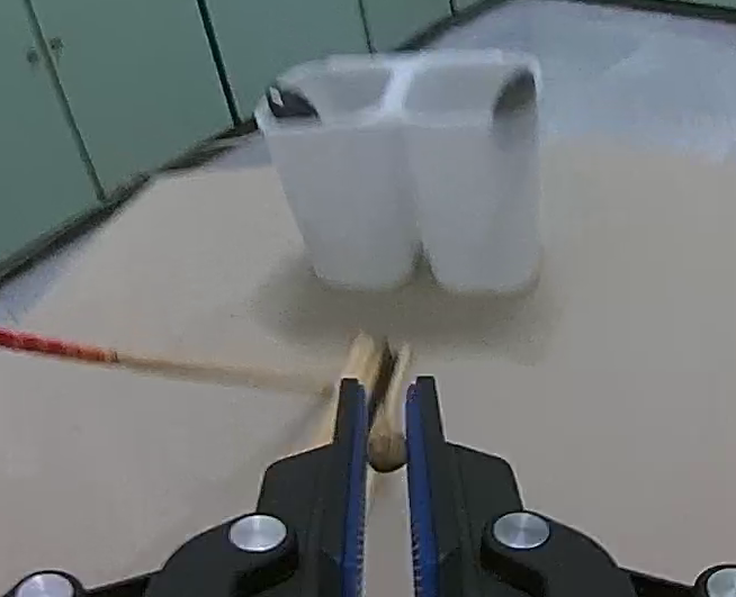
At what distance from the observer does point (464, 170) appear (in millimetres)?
333

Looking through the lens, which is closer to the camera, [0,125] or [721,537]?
[721,537]

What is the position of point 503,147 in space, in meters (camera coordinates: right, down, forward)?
(0.064, -0.071, 0.318)

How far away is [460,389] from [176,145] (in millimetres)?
1496

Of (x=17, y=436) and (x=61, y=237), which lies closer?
(x=17, y=436)

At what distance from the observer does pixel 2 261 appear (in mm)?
1455

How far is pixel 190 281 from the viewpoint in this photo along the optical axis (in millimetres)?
460

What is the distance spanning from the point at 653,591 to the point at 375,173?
29.7cm

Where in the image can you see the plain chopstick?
(385,451)

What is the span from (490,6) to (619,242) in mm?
2267

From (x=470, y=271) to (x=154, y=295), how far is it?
215mm

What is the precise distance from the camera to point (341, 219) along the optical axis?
379 mm

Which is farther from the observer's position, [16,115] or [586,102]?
[586,102]

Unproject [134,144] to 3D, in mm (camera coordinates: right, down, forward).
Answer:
(-572, -366, 1590)

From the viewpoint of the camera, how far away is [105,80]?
57.86 inches

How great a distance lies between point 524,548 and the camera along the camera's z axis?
0.08 m

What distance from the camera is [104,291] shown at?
47.3cm

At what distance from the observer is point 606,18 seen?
208.4 centimetres
